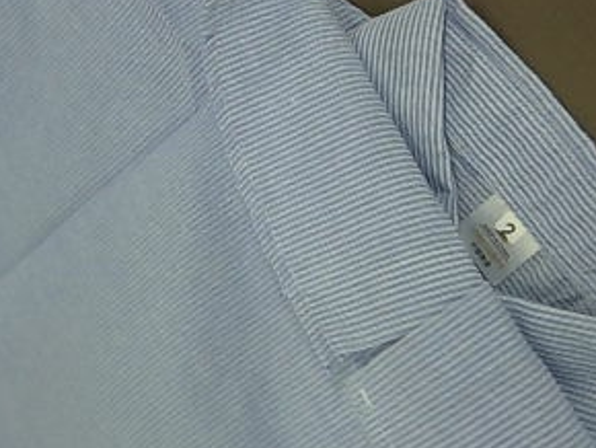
depth to the spot at pixel x=112, y=214	17 in
depth to the spot at pixel x=27, y=1	17 in
depth to the spot at pixel x=29, y=340	18 in
depth to the spot at pixel x=549, y=301	13 in
